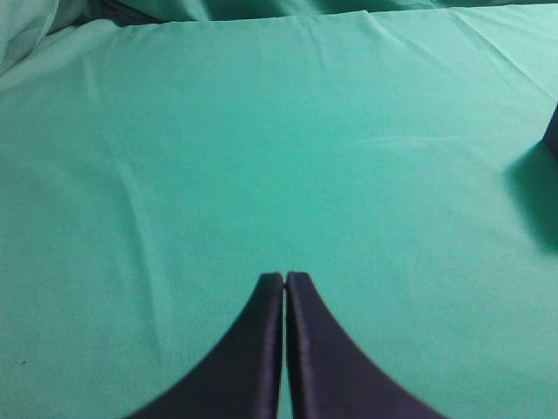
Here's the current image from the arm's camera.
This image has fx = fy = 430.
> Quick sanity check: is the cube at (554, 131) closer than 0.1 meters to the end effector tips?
no
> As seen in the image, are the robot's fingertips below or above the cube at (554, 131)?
below
